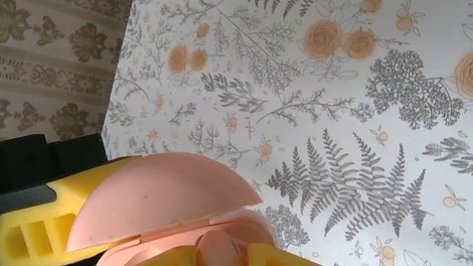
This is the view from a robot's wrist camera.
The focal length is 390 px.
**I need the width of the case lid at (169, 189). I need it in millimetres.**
about 17mm

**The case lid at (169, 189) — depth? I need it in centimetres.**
about 8.5cm

